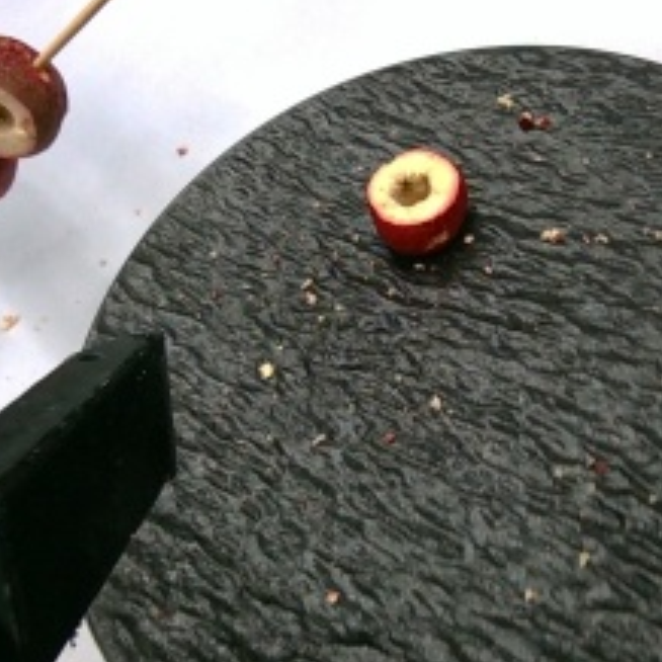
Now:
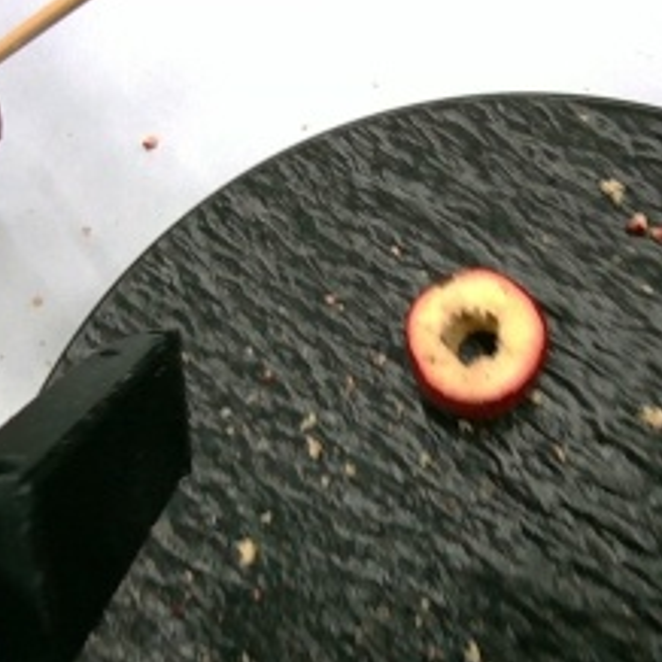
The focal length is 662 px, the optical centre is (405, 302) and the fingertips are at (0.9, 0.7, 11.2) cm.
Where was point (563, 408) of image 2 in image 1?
[488, 243]
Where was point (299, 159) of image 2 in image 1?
[286, 119]
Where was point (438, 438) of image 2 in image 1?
[399, 278]
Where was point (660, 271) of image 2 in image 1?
[545, 147]
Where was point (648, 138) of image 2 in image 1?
[524, 65]
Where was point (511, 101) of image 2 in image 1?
[431, 60]
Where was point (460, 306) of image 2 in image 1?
[400, 173]
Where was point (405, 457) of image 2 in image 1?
[376, 293]
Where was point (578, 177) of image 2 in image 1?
[482, 99]
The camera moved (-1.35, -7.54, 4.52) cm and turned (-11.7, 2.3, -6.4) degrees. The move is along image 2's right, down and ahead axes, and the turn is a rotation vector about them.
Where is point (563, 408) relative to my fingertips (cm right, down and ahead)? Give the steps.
Match in image 1: (488, 243)
Lens distortion: small
With the camera's turn undone = (488, 243) rotated by (11.7, -2.3, 6.4) degrees = (478, 112)
Disparity in y = 112 − 408 = -296 px
Pixels from centre = 112 − 302 = -190 px
Depth = (focal length × move down − pixels from centre × move ahead) ÷ disparity = (662 × (-7.54) − (-190) × 4.52) ÷ (-296) = (-4991.48 − (-858.8)) ÷ (-296) = -4132.68 ÷ (-296) = 14.0 cm
Right of the camera = (x − centre x) × depth ÷ focal length = (563 − 405) × 14.0 ÷ 662 = 3.3 cm
Down from the camera = (y − centre y) × depth ÷ focal length = (408 − 302) × 14.0 ÷ 662 = 2.2 cm
Offset = (right, down, depth) − fingertips = (3.3, 2.2, 14.0) − (0.9, 0.7, 11.2) = (2.4, 1.5, 2.8) cm
If I closed now, would that point be between the fingertips? no
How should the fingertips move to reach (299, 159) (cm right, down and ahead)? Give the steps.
Match in image 1: (286, 119)
Lens distortion: small
With the camera's turn undone = (286, 119) rotated by (11.7, -2.3, 6.4) degrees = (278, -55)
Disparity in y = -55 − 159 = -214 px
Pixels from centre = -55 − 302 = -357 px
Depth = (focal length × move down − pixels from centre × move ahead) ÷ disparity = (662 × (-7.54) − (-357) × 4.52) ÷ (-214) = (-4991.48 − (-1613.64)) ÷ (-214) = -3377.84 ÷ (-214) = 15.8 cm
Right of the camera = (x − centre x) × depth ÷ focal length = (299 − 405) × 15.8 ÷ 662 = -2.5 cm
Down from the camera = (y − centre y) × depth ÷ focal length = (159 − 302) × 15.8 ÷ 662 = -3.4 cm
Offset = (right, down, depth) − fingertips = (-2.5, -3.4, 15.8) − (0.9, 0.7, 11.2) = (-3.4, -4.1, 4.6) cm
If I closed now, would that point be between the fingertips? no
